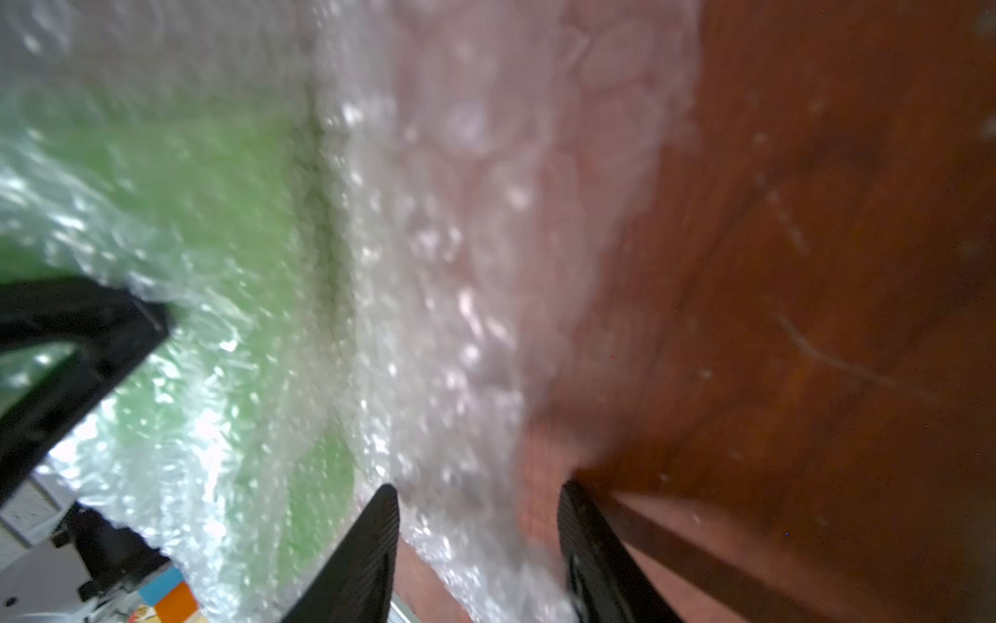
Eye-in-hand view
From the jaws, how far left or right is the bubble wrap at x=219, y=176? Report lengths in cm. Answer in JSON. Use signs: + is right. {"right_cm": -5.9}
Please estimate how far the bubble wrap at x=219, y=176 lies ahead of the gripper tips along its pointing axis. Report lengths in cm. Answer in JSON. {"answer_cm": 1.8}
